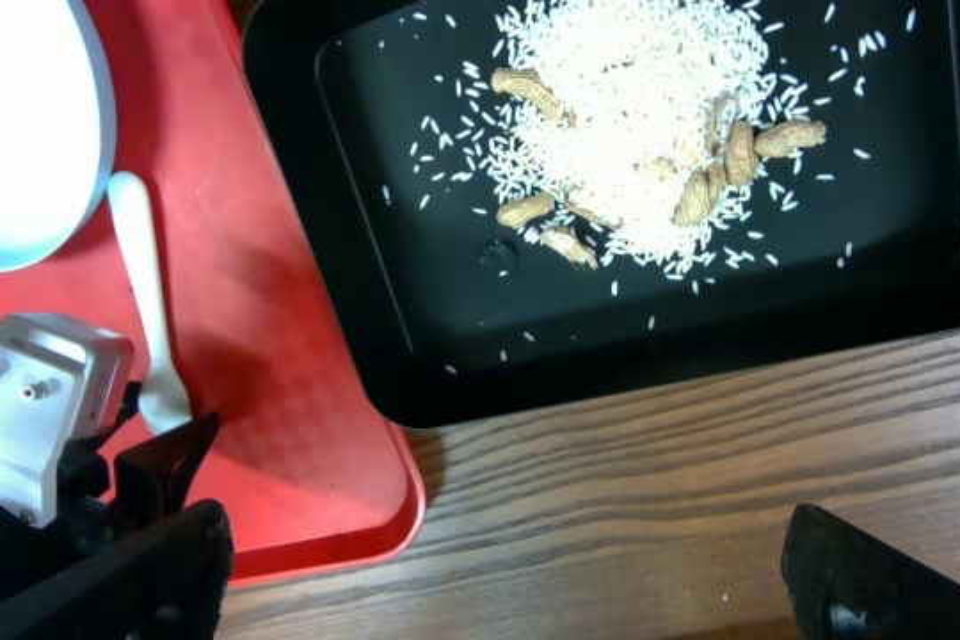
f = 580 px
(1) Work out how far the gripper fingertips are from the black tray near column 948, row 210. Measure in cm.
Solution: 23 cm
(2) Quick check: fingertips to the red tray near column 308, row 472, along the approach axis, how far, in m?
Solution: 0.19 m
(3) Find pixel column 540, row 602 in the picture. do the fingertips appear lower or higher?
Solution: higher
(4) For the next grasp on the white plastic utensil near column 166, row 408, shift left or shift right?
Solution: left
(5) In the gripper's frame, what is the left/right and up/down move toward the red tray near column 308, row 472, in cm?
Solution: left: 11 cm, then down: 14 cm
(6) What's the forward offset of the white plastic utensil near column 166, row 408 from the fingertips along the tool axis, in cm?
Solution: 20 cm
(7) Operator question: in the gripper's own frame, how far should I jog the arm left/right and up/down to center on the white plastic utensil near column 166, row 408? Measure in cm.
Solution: left: 19 cm, then down: 11 cm
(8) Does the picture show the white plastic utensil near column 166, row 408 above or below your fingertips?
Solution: above
